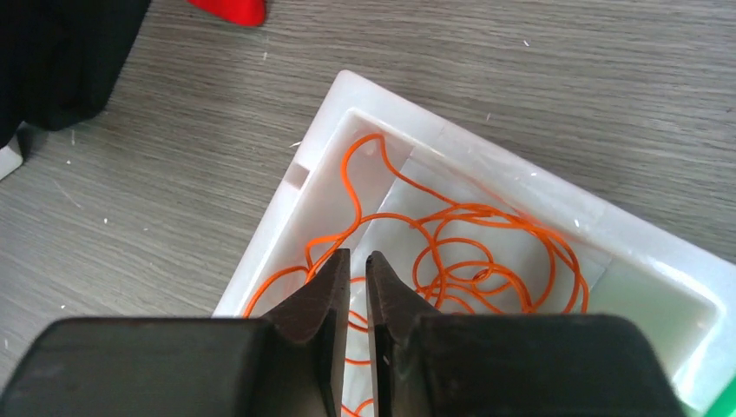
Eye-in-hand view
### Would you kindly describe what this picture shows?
A dark two-fingered gripper is over a white tray holding a tangled orange cord, with black, red and green items partly visible at the edges.

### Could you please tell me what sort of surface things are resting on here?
A grey wood-grain surface

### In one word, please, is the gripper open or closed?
Open

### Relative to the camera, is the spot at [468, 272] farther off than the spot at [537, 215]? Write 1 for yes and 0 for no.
1

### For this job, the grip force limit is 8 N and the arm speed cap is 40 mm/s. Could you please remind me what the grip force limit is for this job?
8 N

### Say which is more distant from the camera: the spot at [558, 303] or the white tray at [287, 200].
the spot at [558, 303]

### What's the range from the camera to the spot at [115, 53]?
24 centimetres

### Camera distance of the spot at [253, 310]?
12 centimetres

